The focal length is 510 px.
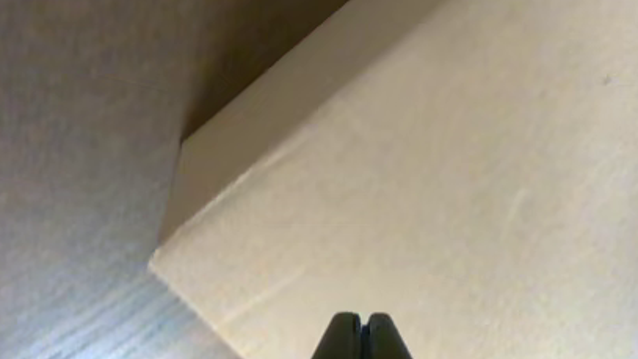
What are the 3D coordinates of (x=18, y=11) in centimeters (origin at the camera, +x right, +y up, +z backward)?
(-11.3, 6.4, -20.1)

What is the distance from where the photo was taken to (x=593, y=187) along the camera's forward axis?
137mm

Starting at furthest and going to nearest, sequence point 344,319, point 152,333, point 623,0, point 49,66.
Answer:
point 152,333 → point 49,66 → point 623,0 → point 344,319

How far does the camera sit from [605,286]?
143 millimetres

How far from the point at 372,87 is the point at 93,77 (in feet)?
0.445

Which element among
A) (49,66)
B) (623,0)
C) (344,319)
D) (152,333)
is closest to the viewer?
(344,319)

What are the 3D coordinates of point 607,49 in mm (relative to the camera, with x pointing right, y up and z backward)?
(79, 35, -130)

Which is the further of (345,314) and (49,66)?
(49,66)

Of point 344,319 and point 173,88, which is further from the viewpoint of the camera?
point 173,88

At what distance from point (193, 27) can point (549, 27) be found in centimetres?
14.3

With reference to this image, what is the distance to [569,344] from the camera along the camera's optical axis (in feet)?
0.481

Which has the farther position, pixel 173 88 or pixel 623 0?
pixel 173 88

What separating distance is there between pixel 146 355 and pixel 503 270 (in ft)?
0.648

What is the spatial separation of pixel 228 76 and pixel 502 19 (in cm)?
12.9

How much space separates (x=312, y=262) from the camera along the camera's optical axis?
13.9cm

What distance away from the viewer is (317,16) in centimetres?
22.1

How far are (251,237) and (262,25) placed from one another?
0.115m

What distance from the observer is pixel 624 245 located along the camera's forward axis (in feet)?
0.462

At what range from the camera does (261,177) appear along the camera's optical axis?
0.134 meters

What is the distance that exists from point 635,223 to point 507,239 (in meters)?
0.039

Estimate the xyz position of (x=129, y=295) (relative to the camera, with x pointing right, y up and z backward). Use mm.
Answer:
(-89, -55, -254)

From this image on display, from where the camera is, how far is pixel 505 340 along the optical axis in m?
0.145

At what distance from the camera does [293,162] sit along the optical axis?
0.134 m
